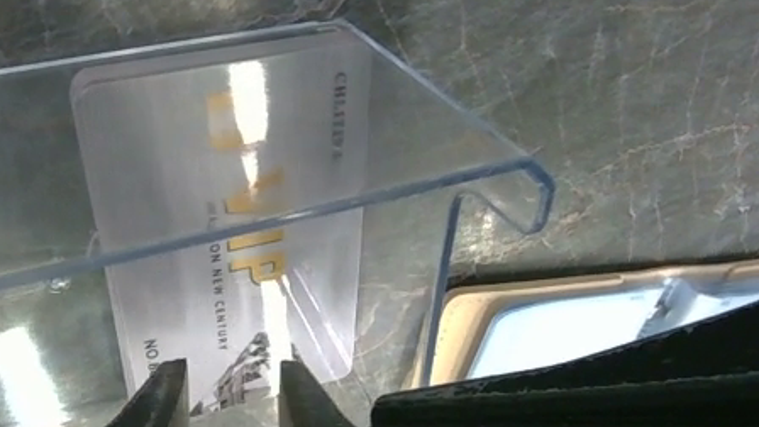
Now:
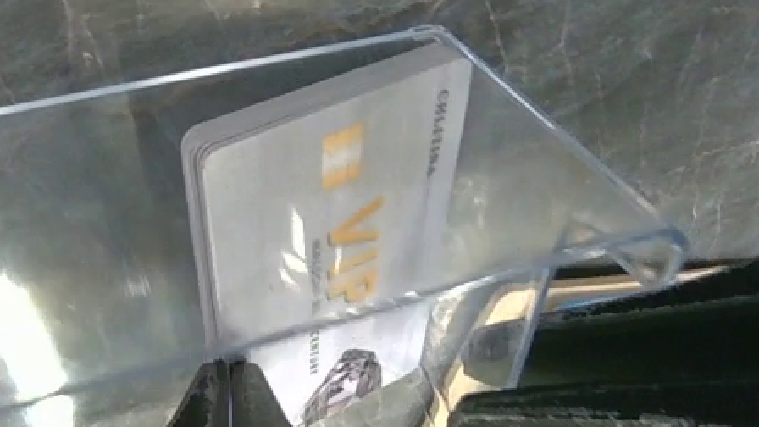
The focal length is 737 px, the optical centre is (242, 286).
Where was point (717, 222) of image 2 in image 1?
[658, 221]
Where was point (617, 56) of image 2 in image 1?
[521, 56]
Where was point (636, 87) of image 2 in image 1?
[546, 86]
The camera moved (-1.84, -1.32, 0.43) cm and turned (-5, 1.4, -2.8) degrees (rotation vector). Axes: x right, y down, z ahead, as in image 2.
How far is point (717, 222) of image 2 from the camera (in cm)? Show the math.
Same point in image 1: (658, 221)
Lens distortion: small
Corrected for the turn = (658, 221) rotated by (5, -1.4, 2.8) degrees = (643, 177)
Parallax in x = 643 - 717 = -74 px
Pixels from centre = 643 - 242 = 401 px
Depth = (focal length * move right - pixels from centre * move ahead) / parallax = (737 * (-1.84) - 401 * 0.43) / (-74) = (-1356.08 - 172.43) / (-74) = -1528.51 / (-74) = 20.7 cm
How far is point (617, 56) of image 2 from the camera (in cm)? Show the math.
Same point in image 1: (521, 56)
Lens distortion: small
Corrected for the turn = (521, 56) rotated by (5, -1.4, 2.8) degrees = (522, 0)
Parallax in x = 522 - 617 = -95 px
Pixels from centre = 522 - 242 = 280 px
Depth = (focal length * move right - pixels from centre * move ahead) / parallax = (737 * (-1.84) - 280 * 0.43) / (-95) = (-1356.08 - 120.4) / (-95) = -1476.48 / (-95) = 15.5 cm
